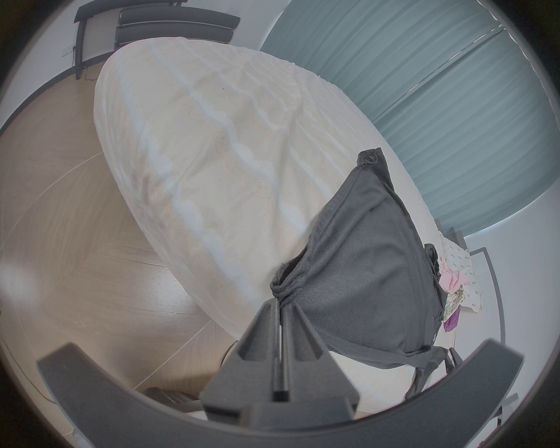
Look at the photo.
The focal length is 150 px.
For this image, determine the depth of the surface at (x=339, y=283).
138 mm
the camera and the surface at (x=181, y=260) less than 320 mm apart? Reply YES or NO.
YES
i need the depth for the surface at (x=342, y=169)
239 mm
